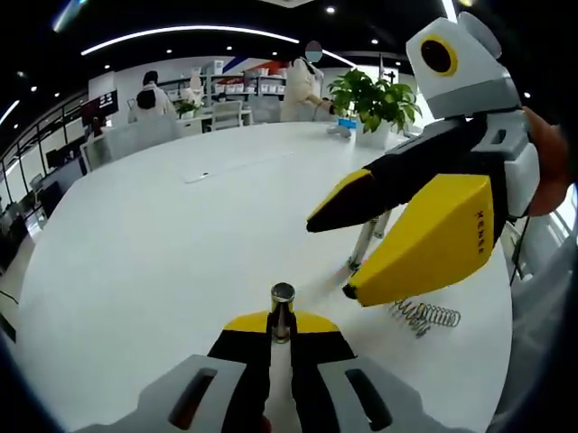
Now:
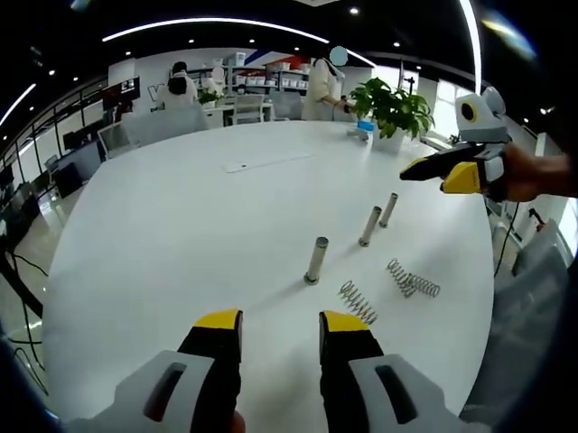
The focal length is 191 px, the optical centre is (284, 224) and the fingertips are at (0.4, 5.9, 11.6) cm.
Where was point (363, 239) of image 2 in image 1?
[355, 261]
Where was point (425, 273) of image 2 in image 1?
[441, 302]
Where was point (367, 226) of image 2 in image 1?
[356, 242]
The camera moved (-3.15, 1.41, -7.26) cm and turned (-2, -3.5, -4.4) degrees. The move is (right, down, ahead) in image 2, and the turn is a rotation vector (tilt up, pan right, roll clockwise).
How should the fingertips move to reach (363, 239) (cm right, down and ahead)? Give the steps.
In image 1: (355, 261)
Lens distortion: small
With the camera's turn undone = (355, 261) rotated by (2, 3.5, 4.4) degrees = (365, 261)
Parallax in y = 261 - 239 = 22 px
Pixels from centre = 261 - 224 = 37 px
Depth = (focal length * move down - pixels from centre * move ahead) / parallax = (191 * 1.41 - 37 * (-7.26)) / 22 = (269.31 - (-268.62)) / 22 = 537.93 / 22 = 24.5 cm
Right of the camera ~ 10.9 cm
Down from the camera ~ 2.0 cm
From the fingertips = (right, down, depth) - fingertips = (10.9, 2.0, 24.5) - (0.4, 5.9, 11.6) = (10.5, -3.9, 12.9) cm
If I closed now, would that point be between the fingertips? no
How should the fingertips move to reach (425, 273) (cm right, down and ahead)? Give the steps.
In image 1: (441, 302)
Lens distortion: too large to triangulate
Depth ~ 20.8 cm
Right of the camera ~ 19.9 cm
Down from the camera ~ 6.9 cm
From the fingertips = (right, down, depth) - fingertips = (19.9, 6.9, 20.8) - (0.4, 5.9, 11.6) = (19.5, 1.0, 9.2) cm
If I closed now, would that point be between the fingertips? no
